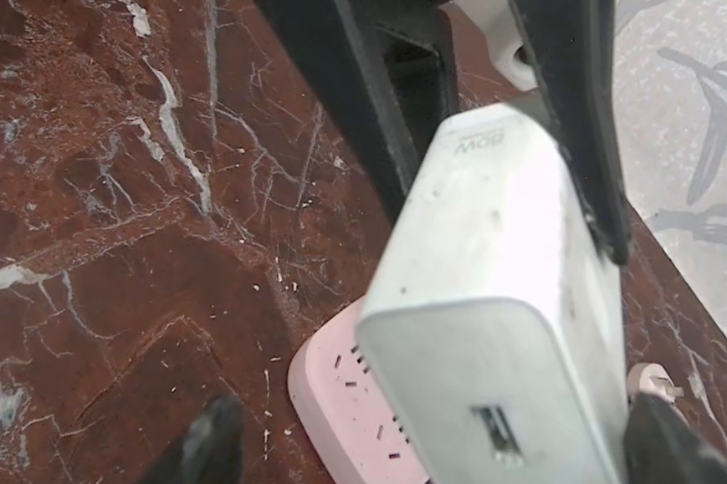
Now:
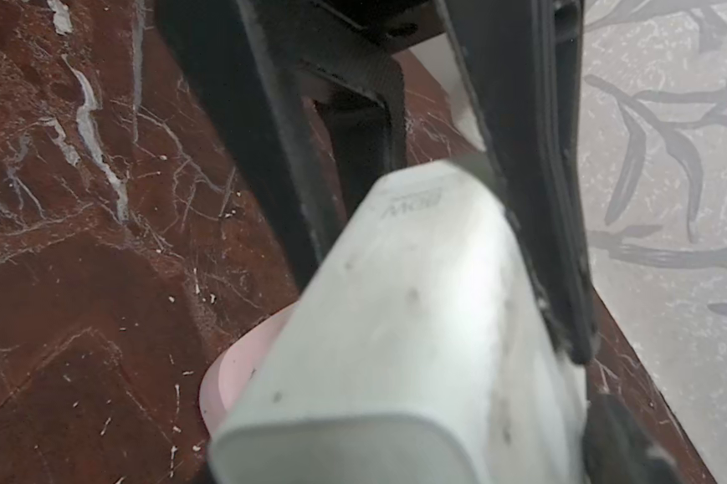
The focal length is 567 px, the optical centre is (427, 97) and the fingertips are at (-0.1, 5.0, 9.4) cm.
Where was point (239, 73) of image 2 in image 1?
[331, 40]
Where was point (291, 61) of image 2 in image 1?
[370, 26]
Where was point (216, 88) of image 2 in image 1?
[312, 54]
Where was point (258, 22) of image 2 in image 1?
out of view
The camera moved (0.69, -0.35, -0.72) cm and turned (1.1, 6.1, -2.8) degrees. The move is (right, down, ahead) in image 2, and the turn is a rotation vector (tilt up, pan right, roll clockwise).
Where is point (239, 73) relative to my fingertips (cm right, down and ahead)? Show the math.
In image 1: (331, 40)
Lens distortion: small
Without the rotation = (331, 40) rotated by (-1.1, -6.1, 2.8) degrees = (271, 44)
Disparity in x = 271 - 239 = 32 px
Pixels from centre = 271 - 427 = -156 px
Depth = (focal length · move right - pixels from centre · move ahead) / disparity = (567 · 0.69 - (-156) · (-0.72)) / 32 = (391.23 - 112.32) / 32 = 278.91 / 32 = 8.7 cm
Right of the camera = (x - centre x) · depth / focal length = (239 - 427) · 8.7 / 567 = -2.9 cm
Down from the camera = (y - centre y) · depth / focal length = (73 - 97) · 8.7 / 567 = -0.4 cm
From the fingertips = (right, down, depth) - fingertips = (-2.9, -0.4, 8.7) - (-0.1, 5.0, 9.4) = (-2.8, -5.4, -0.7) cm
Between the fingers? no
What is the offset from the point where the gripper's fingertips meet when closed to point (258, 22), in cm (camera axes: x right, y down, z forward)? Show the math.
In image 1: out of view, so can't triangulate
Depth ≈ 9.8 cm
Right of the camera = (x - centre x) · depth / focal length = (258 - 427) · 9.8 / 567 = -2.9 cm
Down from the camera = (y - centre y) · depth / focal length = (22 - 97) · 9.8 / 567 = -1.3 cm
From the fingertips = (right, down, depth) - fingertips = (-2.9, -1.3, 9.8) - (-0.1, 5.0, 9.4) = (-2.8, -6.3, 0.4) cm
Between the fingers? no
